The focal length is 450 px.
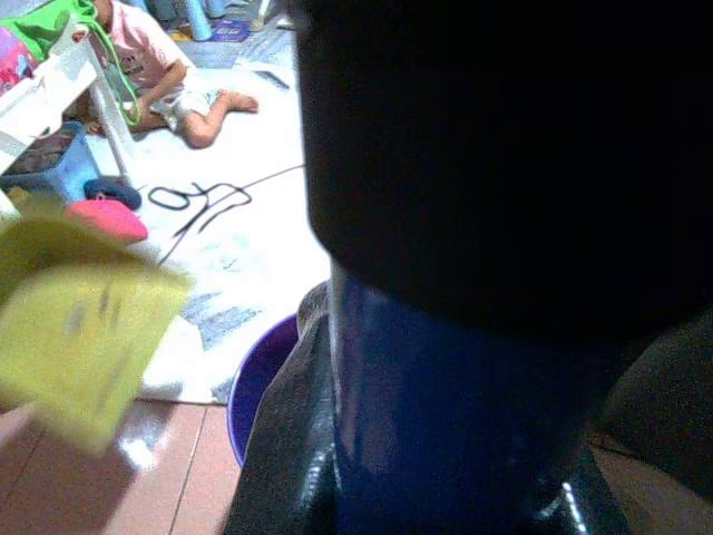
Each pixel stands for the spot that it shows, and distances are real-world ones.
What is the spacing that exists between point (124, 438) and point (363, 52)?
0.96 m

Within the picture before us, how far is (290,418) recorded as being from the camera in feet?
0.20

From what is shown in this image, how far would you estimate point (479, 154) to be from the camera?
0.124 feet

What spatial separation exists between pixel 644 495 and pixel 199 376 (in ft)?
2.69

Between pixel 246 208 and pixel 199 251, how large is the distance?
178 millimetres

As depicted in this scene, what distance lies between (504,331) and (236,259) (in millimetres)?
1094

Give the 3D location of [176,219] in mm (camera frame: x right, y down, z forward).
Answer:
(-476, -118, 1199)

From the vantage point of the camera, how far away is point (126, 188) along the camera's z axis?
1223mm

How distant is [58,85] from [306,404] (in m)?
1.15

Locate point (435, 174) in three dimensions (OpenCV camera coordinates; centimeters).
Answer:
(0.7, -0.8, 4.0)

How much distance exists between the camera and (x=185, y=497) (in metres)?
0.77

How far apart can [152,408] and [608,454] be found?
0.84m

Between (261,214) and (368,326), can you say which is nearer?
(368,326)

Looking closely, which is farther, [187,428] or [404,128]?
[187,428]

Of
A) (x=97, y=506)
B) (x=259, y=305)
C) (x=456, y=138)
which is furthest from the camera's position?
(x=259, y=305)

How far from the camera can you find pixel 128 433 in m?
0.83

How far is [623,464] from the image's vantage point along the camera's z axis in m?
0.77

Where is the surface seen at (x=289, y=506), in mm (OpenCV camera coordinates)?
(-8, 28, 52)

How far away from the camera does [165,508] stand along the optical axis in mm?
756

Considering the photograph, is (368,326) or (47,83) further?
(47,83)

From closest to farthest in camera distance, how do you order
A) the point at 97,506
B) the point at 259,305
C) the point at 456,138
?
the point at 456,138 → the point at 97,506 → the point at 259,305

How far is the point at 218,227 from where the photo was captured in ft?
3.83

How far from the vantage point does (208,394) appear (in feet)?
2.85
